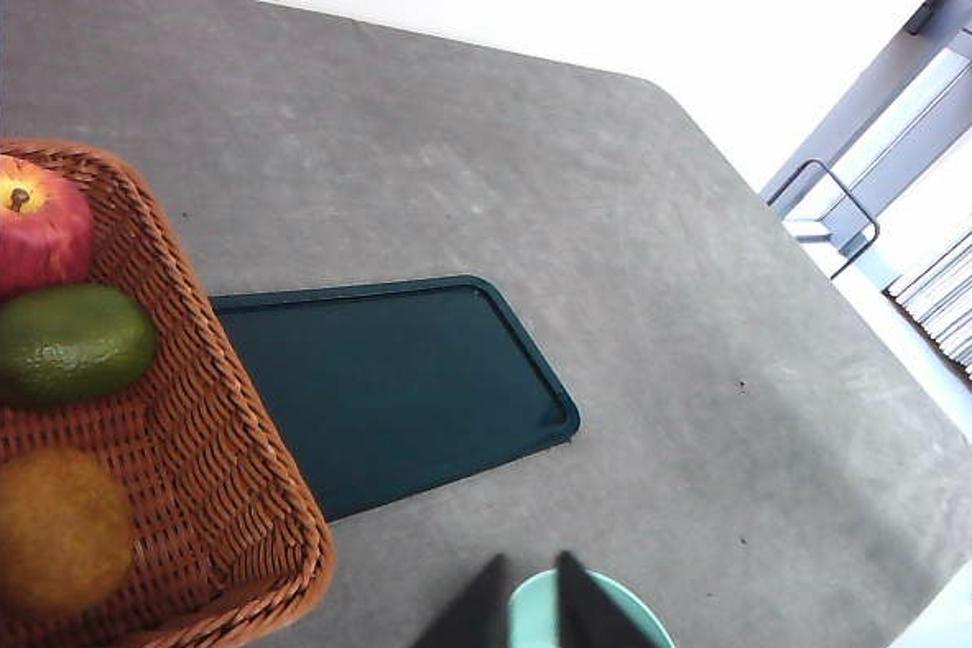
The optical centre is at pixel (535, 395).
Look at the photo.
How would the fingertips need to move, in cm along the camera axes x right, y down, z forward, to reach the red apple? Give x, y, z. (-23.2, -10.6, 23.1)
